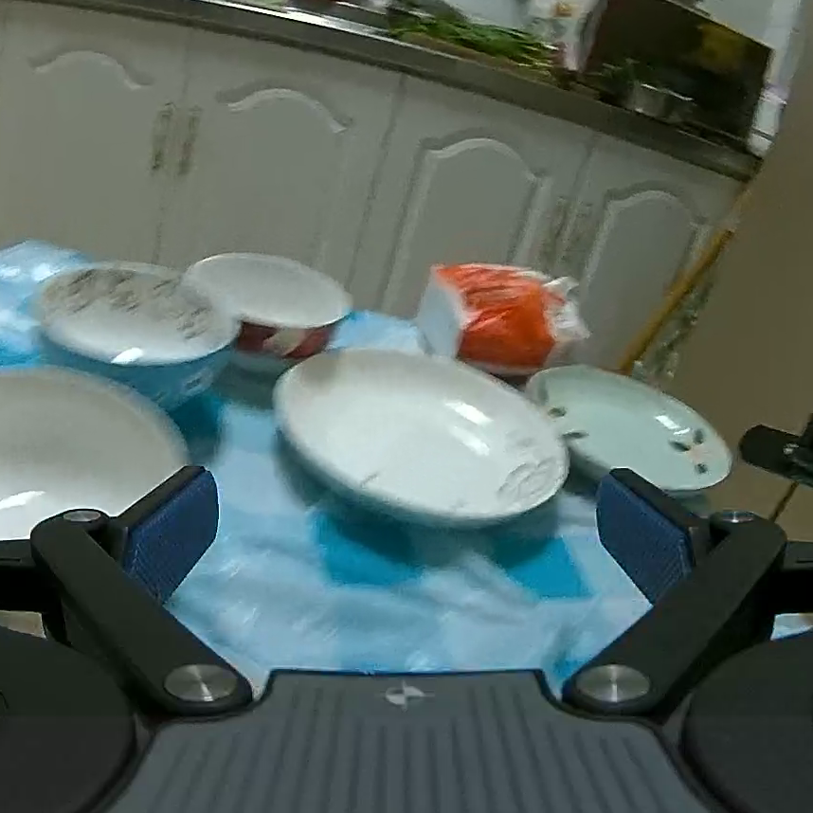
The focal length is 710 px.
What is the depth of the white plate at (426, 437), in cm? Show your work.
True span ≈ 16.6 cm
Edge pixels: (284, 374), (553, 495)
Span in the image = √((553 − 284)² + (495 − 374)²) = 295 px
Distance = focal length × true span ÷ span in the image = 710 × 16.6 ÷ 295 = 40.0 cm
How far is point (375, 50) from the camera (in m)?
1.140
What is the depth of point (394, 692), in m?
0.060
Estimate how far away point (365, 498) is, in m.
0.330
